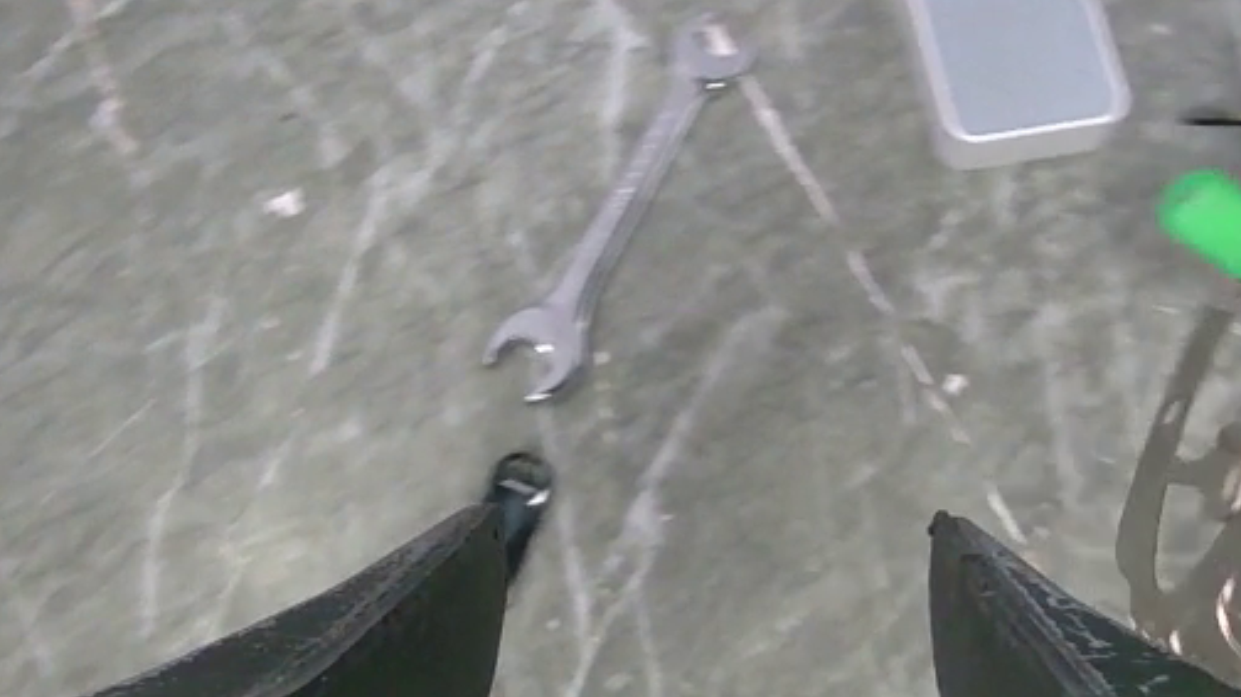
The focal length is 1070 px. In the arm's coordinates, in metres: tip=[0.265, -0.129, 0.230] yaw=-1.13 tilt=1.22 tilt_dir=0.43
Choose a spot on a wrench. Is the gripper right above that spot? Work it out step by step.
Wrench: pixel (712, 62)
Going straight down, the gripper lands at: (719, 672)
Error right in the image ≈ -0.007 m
Error up in the image ≈ 0.230 m
Image right, in the arm's axes = (cos(yaw), sin(yaw)) = (cos(-1.13), sin(-1.13)) = (0.427, -0.904)
Image up, in the arm's axes = (-sin(yaw), cos(yaw)) = (0.904, 0.427)
Move = error right × image right + error up × image up = -0.007 × (0.427, -0.904) + 0.230 × (0.904, 0.427) = (0.205, 0.105) m
New position = tip + move = (0.265, -0.129) + (0.205, 0.105) = (0.470, -0.024) m
Distance to move = √(0.205² + 0.105²) = 0.230 m
Lined up (within 0.02 m)? 0.230 ≥ 0.02, so no
